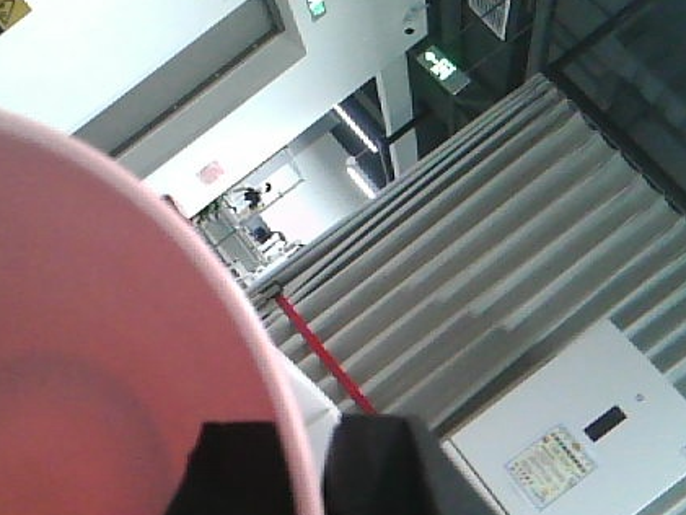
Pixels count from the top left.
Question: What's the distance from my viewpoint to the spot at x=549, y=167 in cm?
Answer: The estimated depth of the spot at x=549, y=167 from the camera is 409 centimetres.

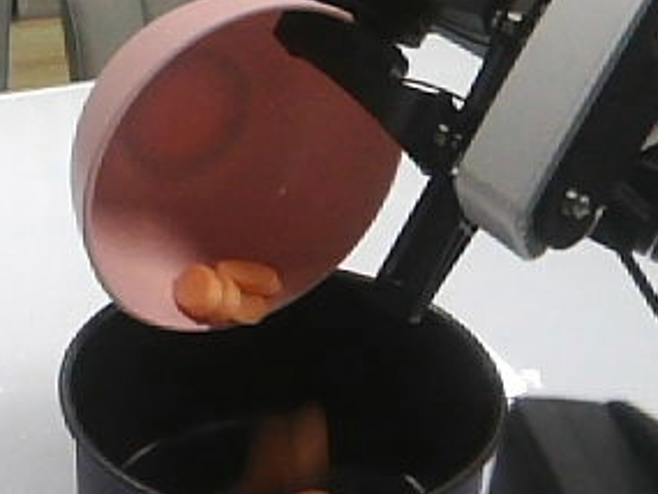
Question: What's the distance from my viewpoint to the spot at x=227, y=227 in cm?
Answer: The estimated depth of the spot at x=227, y=227 from the camera is 45 centimetres.

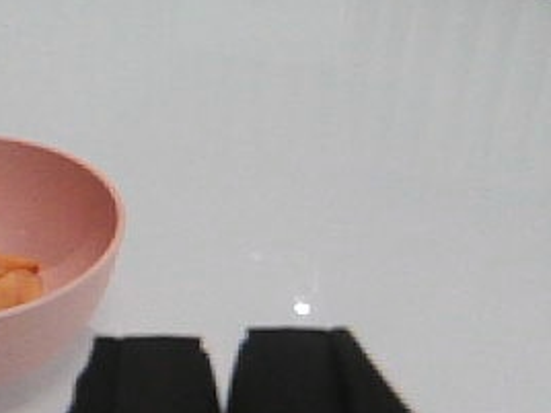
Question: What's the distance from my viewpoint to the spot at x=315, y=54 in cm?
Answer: The estimated depth of the spot at x=315, y=54 from the camera is 70 centimetres.

